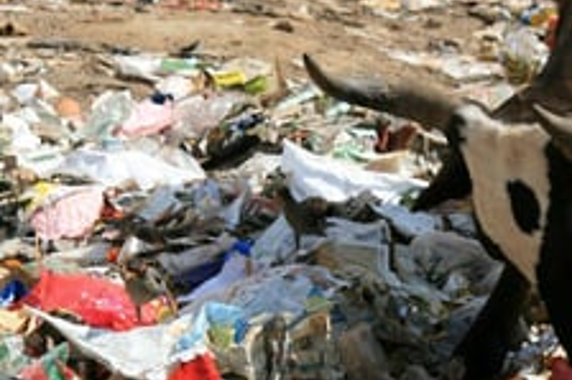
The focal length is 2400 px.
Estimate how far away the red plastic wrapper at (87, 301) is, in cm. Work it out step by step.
Endpoints: (34, 280), (165, 315)
Physical size: about 33.4 cm
Size in the image = sqrt((165 - 34)^2 + (315 - 280)^2) = 136 px
Depth = focal length * physical size / size in the image = 2400 * 33.4 / 136 = 589.4 cm
